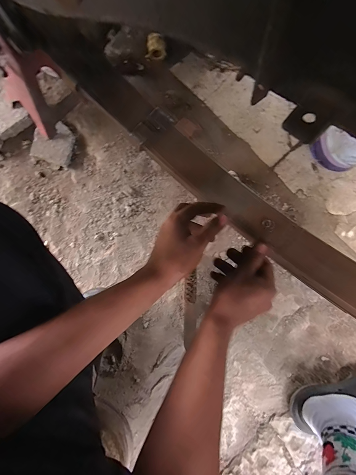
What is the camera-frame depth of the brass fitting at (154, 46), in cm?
74.1
